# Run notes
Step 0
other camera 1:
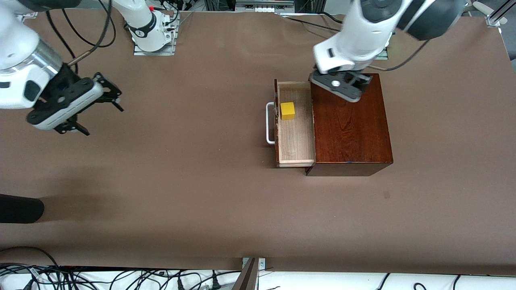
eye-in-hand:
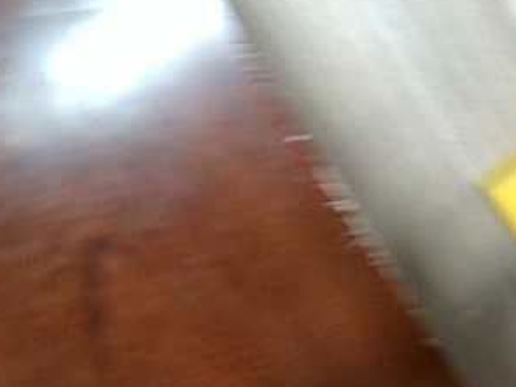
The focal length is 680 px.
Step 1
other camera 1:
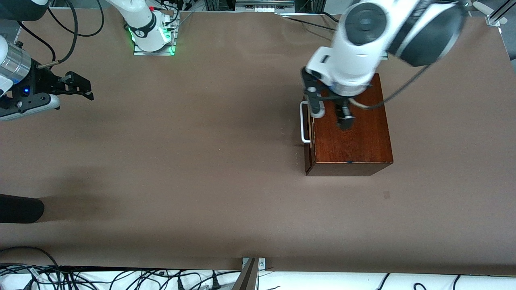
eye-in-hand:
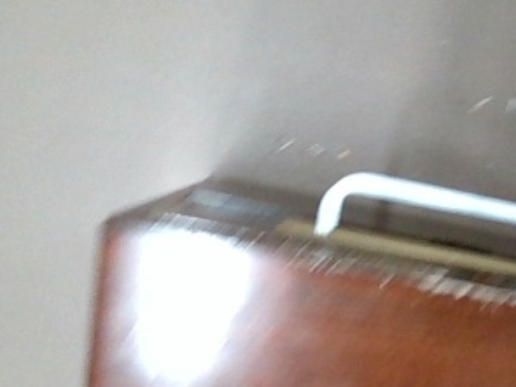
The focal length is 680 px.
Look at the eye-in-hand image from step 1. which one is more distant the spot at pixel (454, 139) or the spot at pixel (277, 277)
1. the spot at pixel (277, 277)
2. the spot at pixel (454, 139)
2
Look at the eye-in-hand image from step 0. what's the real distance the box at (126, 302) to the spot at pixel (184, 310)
2.5 centimetres
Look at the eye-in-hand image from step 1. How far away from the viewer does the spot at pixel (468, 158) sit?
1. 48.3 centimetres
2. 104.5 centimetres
1
